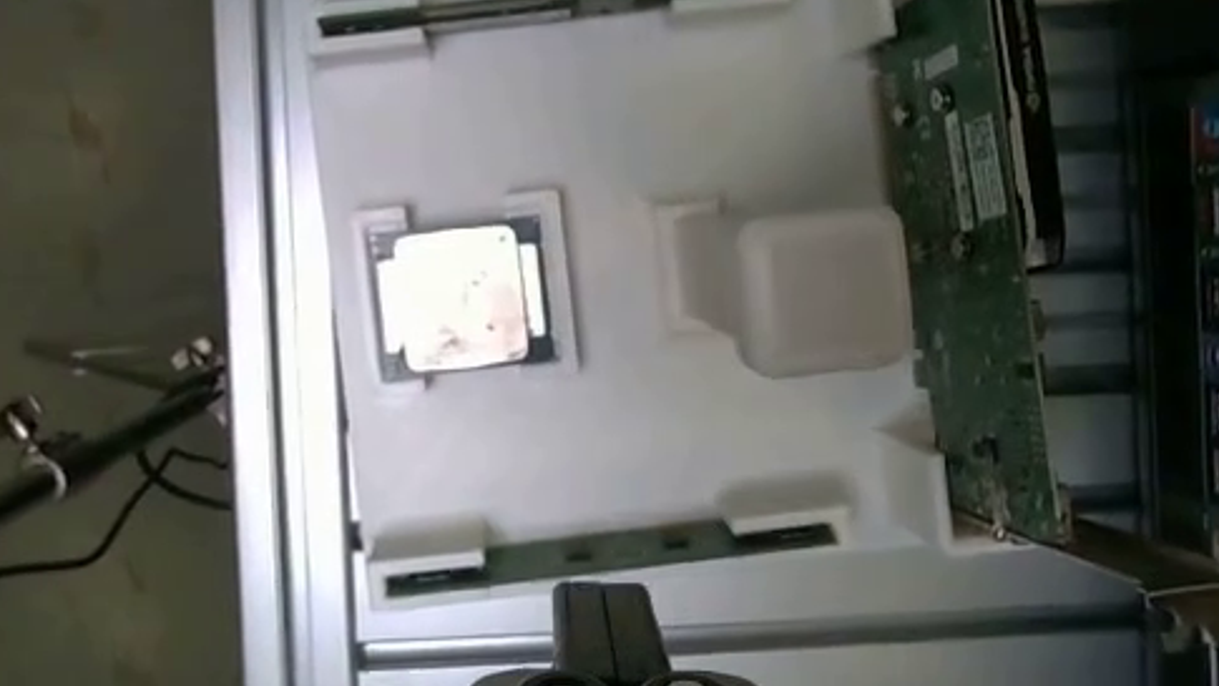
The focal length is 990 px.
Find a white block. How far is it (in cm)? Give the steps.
Position in the image: (820, 282)
Opposite edges: (784, 214), (788, 375)
Size in the image = √((788 − 784)² + (375 − 214)²) = 161 px
True size ≈ 2.8 cm
Distance from the camera = focal length × true size ÷ size in the image = 990 × 2.8 ÷ 161 = 17.2 cm
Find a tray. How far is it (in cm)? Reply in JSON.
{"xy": [481, 129], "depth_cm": 31.6}
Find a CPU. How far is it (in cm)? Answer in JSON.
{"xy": [456, 302], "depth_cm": 30.3}
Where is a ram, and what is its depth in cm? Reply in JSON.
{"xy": [529, 561], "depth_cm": 30.2}
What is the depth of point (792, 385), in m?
0.316
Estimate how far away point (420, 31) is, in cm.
29.5
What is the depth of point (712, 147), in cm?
31.5
